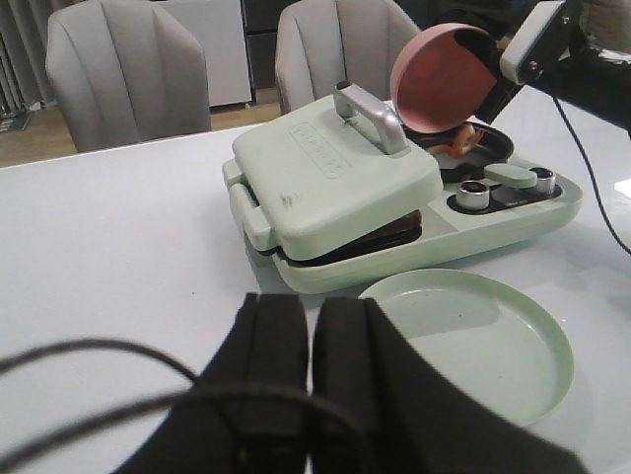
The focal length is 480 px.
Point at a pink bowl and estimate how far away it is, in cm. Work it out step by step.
Pixel: (439, 81)
Edges: (432, 26), (450, 127)
Apparent size = √((450 − 432)² + (127 − 26)²) = 103 px
Real size ≈ 12.0 cm
Depth = focal length × real size ÷ apparent size = 480 × 12.0 ÷ 103 = 55.9 cm
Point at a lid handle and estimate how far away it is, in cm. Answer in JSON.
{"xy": [351, 99], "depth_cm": 51.3}
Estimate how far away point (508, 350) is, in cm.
41.4
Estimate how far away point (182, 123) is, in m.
1.74
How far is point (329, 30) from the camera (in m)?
1.42
